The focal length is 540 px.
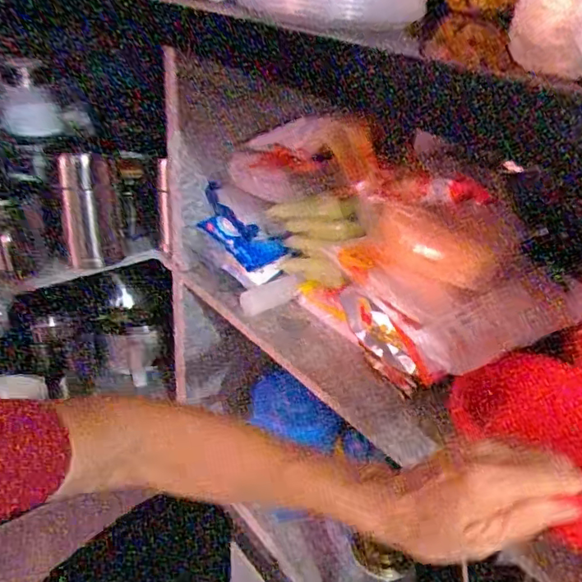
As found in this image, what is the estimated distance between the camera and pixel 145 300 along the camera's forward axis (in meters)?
1.181

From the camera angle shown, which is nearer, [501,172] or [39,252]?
[501,172]

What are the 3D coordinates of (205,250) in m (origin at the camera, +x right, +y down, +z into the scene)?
(-0.131, -0.062, 0.823)

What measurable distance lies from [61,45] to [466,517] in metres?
0.867

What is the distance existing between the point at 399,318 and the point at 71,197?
527 mm

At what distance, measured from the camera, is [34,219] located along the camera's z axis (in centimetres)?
79.6

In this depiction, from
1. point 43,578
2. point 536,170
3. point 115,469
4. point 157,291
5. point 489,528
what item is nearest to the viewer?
point 489,528

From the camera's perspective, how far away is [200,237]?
0.827 m

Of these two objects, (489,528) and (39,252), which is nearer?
(489,528)

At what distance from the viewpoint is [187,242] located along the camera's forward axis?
0.845 m

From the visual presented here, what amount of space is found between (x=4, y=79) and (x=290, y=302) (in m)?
0.653

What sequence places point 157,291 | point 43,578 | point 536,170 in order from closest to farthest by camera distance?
point 43,578, point 536,170, point 157,291

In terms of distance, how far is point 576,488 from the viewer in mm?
293

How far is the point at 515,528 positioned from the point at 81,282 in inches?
40.08

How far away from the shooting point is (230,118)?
782 mm

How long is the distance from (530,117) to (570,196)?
12.0 cm

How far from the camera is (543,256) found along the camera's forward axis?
0.694m

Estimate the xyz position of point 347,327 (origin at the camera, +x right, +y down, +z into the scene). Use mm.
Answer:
(74, 48, 709)

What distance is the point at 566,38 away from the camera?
29.9 centimetres

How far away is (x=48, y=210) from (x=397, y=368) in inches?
21.96

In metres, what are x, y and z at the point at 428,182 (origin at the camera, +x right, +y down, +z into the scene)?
(0.167, -0.132, 0.657)

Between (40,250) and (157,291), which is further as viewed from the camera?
(157,291)

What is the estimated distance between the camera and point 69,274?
0.828 metres
